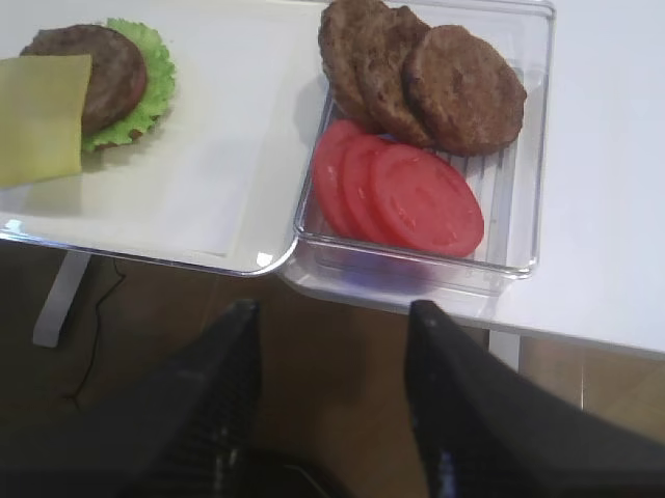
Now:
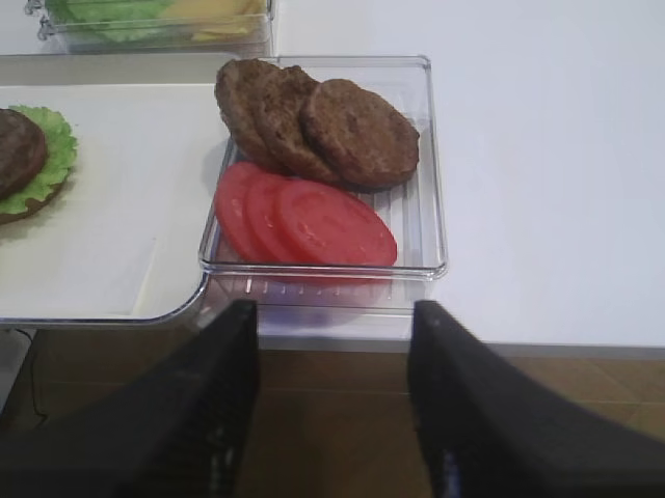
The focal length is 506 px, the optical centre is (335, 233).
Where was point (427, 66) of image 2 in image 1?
[551, 17]
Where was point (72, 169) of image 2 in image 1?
[170, 97]
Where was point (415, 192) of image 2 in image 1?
[511, 161]
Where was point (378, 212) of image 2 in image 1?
[469, 180]
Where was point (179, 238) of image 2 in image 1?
[269, 183]
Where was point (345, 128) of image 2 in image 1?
[449, 88]
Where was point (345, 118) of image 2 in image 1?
[451, 76]
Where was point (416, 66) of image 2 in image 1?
[538, 15]
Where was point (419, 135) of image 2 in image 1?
[527, 95]
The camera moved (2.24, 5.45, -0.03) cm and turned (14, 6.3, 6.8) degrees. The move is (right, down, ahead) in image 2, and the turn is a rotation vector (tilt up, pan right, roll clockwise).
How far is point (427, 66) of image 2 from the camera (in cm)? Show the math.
Match in image 1: (551, 17)
Lens distortion: small
Without the rotation = (551, 17) rotated by (-14, -6.3, -6.8) degrees = (458, 139)
Shift in y = 139 - 66 = 73 px
Pixels from centre = 139 - 233 = -94 px
Depth = (focal length · move down - pixels from centre · move ahead) / shift = (506 · 5.45 - (-94) · (-0.03)) / 73 = (2757.7 - 2.82) / 73 = 2754.88 / 73 = 37.7 cm
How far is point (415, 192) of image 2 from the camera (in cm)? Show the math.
Match in image 1: (511, 161)
Lens distortion: small
Without the rotation = (511, 161) rotated by (-14, -6.3, -6.8) degrees = (447, 269)
Shift in y = 269 - 192 = 77 px
Pixels from centre = 269 - 233 = 36 px
Depth = (focal length · move down - pixels from centre · move ahead) / shift = (506 · 5.45 - 36 · (-0.03)) / 77 = (2757.7 - (-1.08)) / 77 = 2758.78 / 77 = 35.8 cm
